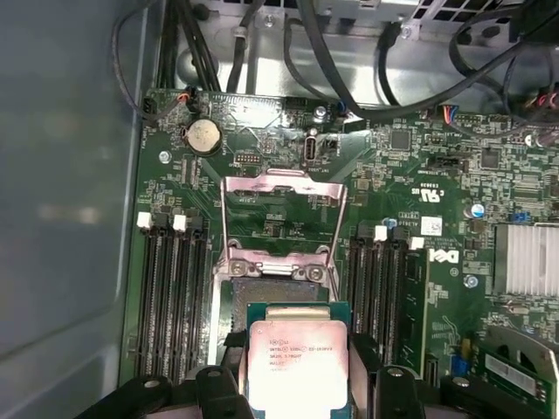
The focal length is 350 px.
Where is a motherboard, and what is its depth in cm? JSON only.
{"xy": [417, 217], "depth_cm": 21.7}
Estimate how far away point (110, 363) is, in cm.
20.4
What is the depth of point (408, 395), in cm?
9.2
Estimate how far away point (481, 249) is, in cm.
21.6
